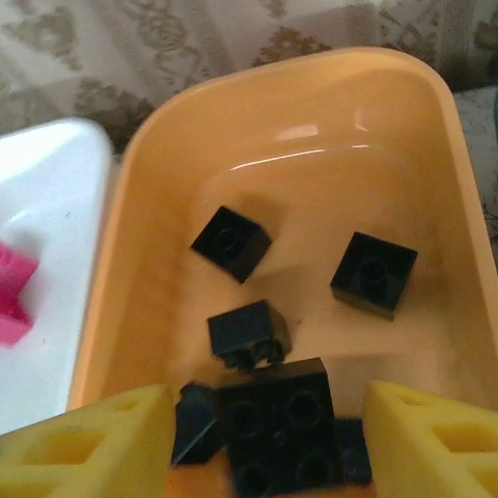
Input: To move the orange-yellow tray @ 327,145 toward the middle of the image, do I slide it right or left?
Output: Left
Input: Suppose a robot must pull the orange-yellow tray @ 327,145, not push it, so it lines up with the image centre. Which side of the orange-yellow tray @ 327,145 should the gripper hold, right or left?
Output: Left
